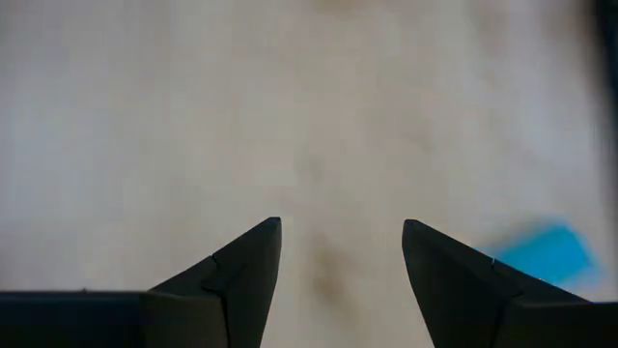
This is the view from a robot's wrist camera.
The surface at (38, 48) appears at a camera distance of 26.0 centimeters.
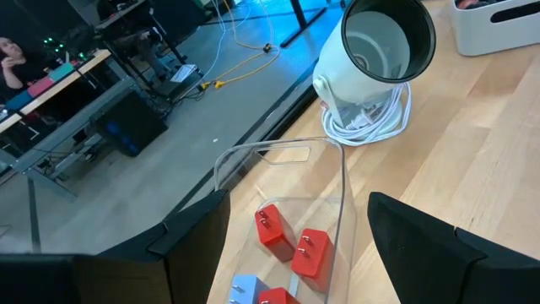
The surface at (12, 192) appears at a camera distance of 335.8 centimeters.
